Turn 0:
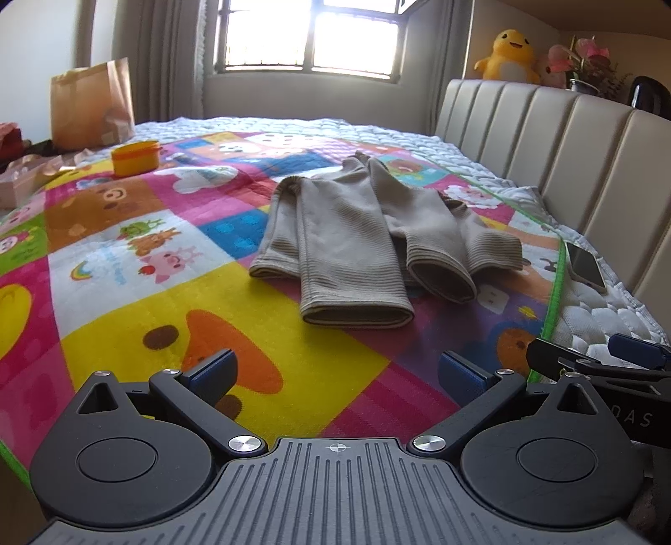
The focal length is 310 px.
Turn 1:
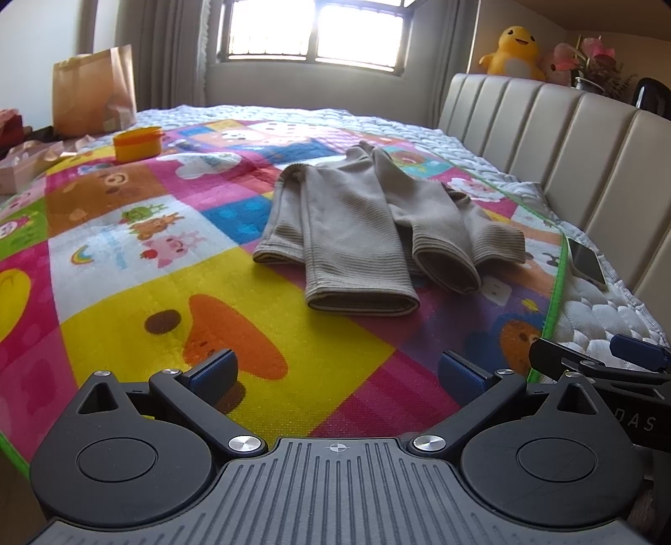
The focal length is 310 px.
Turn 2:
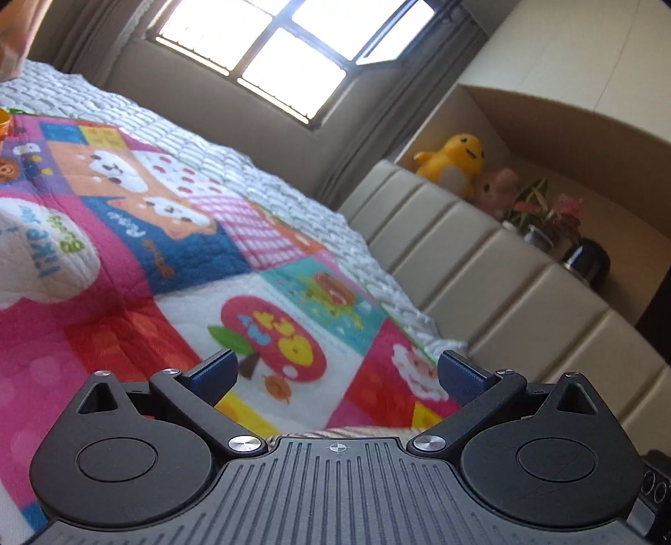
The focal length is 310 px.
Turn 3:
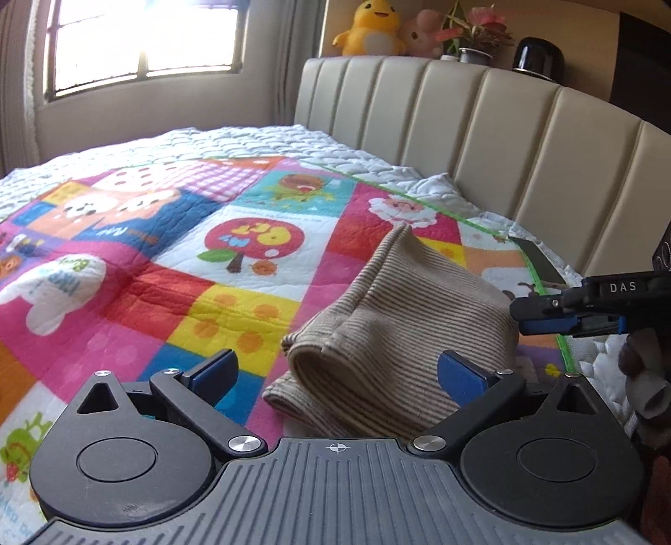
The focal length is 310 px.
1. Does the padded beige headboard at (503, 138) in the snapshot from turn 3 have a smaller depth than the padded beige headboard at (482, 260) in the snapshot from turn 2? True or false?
True.
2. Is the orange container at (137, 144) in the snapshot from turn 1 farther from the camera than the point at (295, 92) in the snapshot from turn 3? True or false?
False.
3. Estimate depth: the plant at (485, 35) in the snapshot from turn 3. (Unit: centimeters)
60.9 cm.
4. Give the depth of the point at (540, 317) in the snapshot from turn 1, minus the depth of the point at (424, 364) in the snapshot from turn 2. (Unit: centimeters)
-21.1 cm.
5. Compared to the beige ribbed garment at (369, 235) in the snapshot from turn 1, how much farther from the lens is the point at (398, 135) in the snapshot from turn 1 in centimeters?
66.2 cm.
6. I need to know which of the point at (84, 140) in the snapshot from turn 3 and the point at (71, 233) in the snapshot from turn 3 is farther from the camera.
The point at (84, 140) in the snapshot from turn 3.
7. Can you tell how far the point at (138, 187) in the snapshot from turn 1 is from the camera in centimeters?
38.3 cm.
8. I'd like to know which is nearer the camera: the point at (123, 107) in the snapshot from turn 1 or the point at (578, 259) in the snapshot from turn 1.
The point at (578, 259) in the snapshot from turn 1.
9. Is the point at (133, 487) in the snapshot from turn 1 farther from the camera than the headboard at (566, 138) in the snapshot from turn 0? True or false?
False.
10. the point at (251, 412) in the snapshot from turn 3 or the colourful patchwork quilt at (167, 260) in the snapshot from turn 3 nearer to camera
The point at (251, 412) in the snapshot from turn 3.
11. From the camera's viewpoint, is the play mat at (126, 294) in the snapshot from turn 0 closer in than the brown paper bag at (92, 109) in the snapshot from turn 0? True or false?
True.
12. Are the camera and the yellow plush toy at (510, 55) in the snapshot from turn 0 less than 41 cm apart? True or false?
False.
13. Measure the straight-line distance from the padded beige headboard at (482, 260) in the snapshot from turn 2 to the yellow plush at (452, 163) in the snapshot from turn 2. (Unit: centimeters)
66.1 cm.
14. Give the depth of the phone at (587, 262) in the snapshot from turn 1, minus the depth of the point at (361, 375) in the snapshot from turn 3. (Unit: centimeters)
26.2 cm.
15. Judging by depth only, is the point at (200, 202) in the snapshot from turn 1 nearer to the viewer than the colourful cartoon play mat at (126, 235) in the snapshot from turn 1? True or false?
False.
